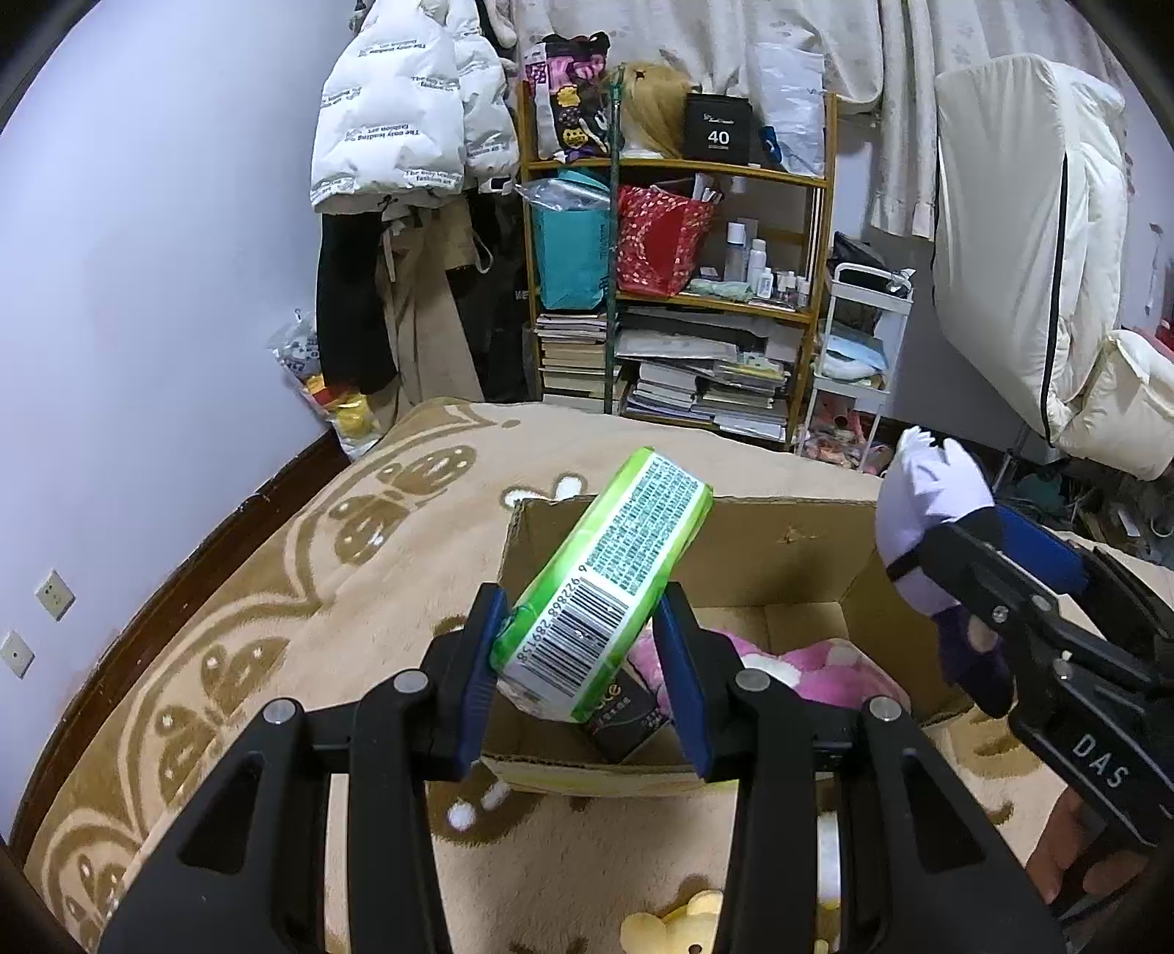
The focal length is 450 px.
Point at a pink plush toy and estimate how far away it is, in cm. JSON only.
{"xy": [833, 674], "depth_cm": 17.8}
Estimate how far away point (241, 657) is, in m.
0.28
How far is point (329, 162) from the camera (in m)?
0.55
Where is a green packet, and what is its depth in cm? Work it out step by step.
Pixel: (577, 621)
Edges: (551, 559), (649, 615)
Size in the image = sqrt((649 - 551)^2 + (615 - 559)^2) = 113 px
Real size ≈ 2.7 cm
Depth = focal length * real size / size in the image = 450 * 2.7 / 113 = 10.8 cm
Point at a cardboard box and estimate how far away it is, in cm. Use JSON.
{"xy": [784, 574], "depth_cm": 28.5}
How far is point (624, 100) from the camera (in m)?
0.73
